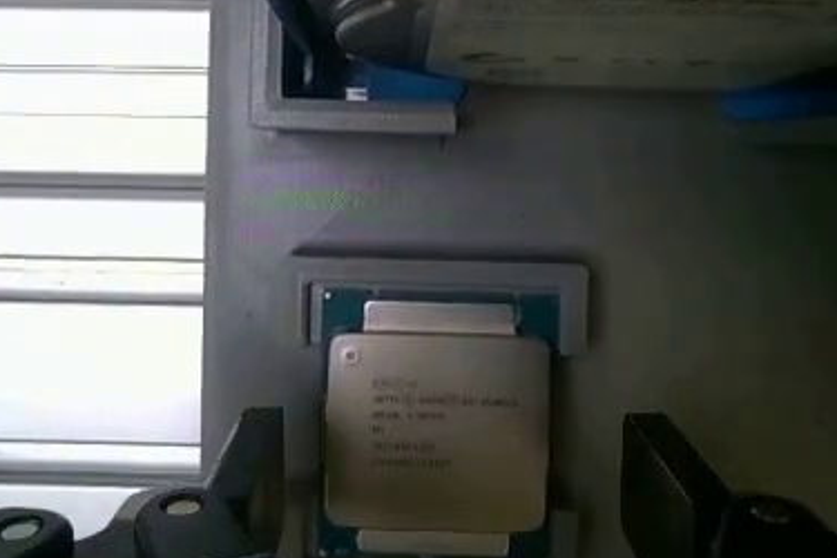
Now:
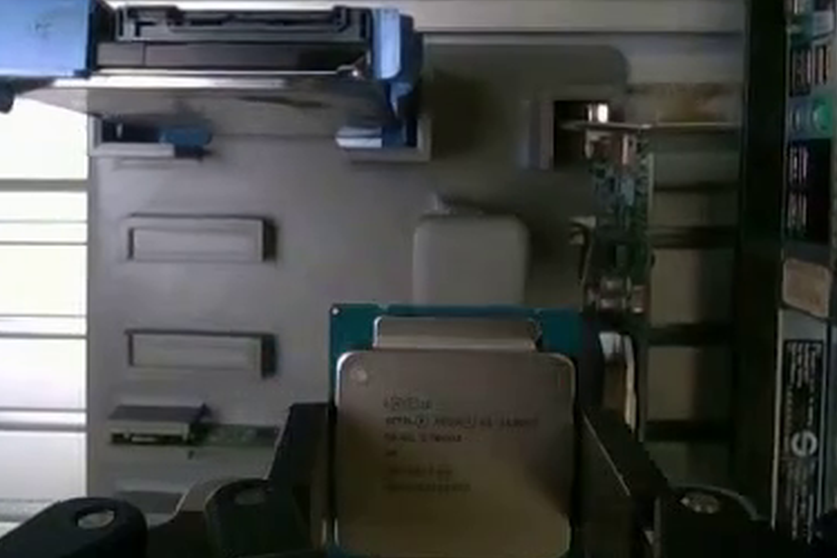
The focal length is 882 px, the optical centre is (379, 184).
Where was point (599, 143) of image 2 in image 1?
out of view
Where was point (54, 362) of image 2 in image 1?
hidden
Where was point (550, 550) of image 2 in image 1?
on the gripper
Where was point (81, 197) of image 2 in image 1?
[187, 207]
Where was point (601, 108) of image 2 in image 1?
out of view
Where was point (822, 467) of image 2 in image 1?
out of view
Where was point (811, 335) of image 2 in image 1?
out of view
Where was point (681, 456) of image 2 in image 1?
out of view
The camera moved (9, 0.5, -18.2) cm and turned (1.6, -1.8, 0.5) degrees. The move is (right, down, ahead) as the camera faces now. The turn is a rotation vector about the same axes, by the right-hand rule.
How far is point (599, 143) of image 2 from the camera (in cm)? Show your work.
Match in image 1: out of view, so can't triangulate
Depth by eye ≈ 29.8 cm
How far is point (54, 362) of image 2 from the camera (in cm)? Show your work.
Match in image 1: hidden, so can't triangulate
Depth by eye ≈ 37.0 cm
